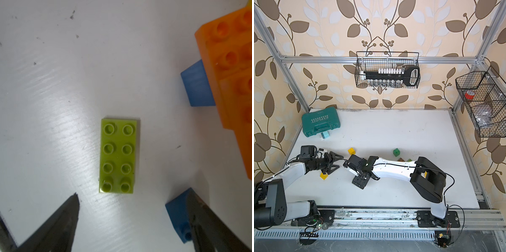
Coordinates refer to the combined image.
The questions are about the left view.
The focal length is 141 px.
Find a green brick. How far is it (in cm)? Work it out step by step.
Location: (118, 156)
Opposite edges: (117, 193), (120, 117)
Apparent size = √((120 − 117)² + (193 − 117)²) = 76 px
Actual size ≈ 6.3 cm
Depth = focal length × actual size / apparent size = 141 × 6.3 / 76 = 11.7 cm
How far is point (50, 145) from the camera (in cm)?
13.3
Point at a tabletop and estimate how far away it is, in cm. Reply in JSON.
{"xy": [24, 87], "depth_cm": 12.7}
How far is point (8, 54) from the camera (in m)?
0.124
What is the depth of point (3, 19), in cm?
12.1
